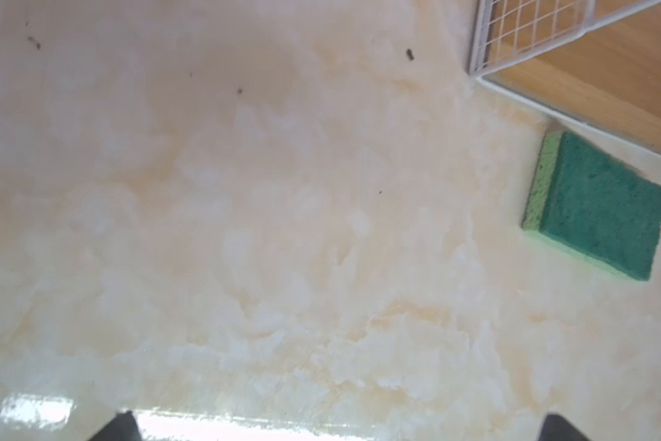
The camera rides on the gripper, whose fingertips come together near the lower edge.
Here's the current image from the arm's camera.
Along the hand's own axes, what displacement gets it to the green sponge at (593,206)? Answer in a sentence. You'd move 180 mm to the right, 46 mm down and 194 mm forward.
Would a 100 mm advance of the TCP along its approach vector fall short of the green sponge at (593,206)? Yes.
